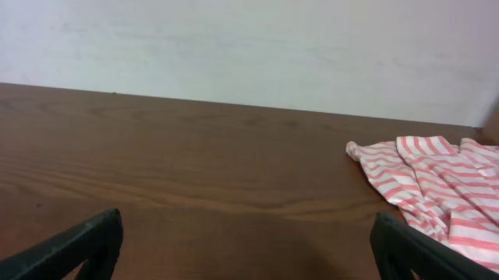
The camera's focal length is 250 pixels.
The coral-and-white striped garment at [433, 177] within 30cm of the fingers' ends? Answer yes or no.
No.
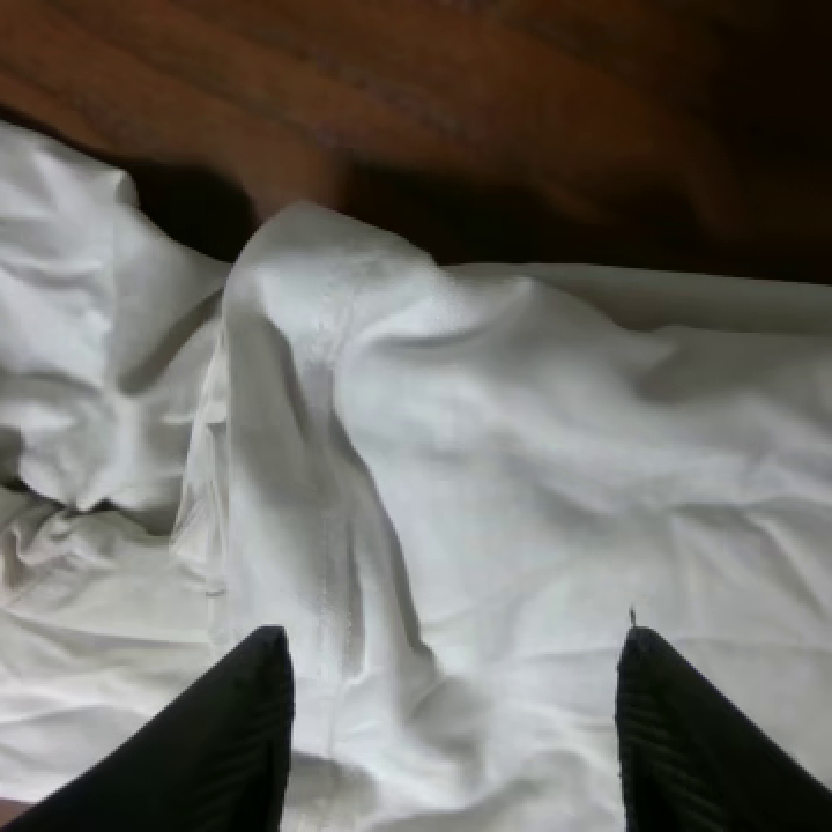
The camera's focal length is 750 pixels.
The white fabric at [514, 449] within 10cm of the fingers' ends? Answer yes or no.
Yes.
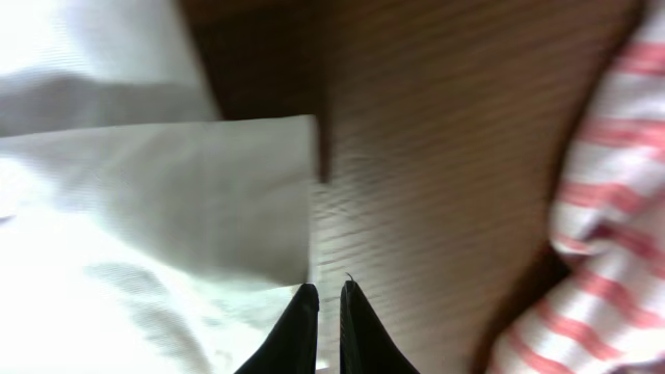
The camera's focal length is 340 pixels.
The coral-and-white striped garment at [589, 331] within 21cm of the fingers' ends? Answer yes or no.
Yes.
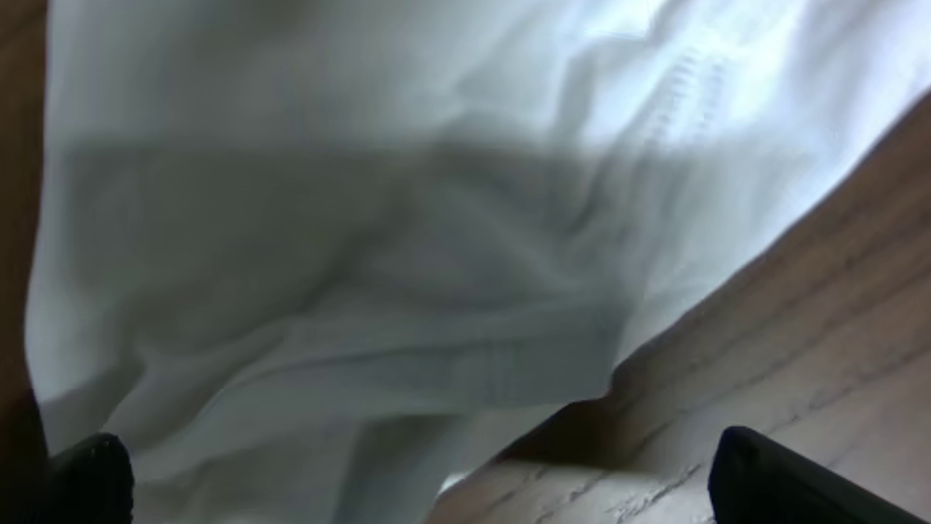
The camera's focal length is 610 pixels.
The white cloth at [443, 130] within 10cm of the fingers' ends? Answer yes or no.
Yes.
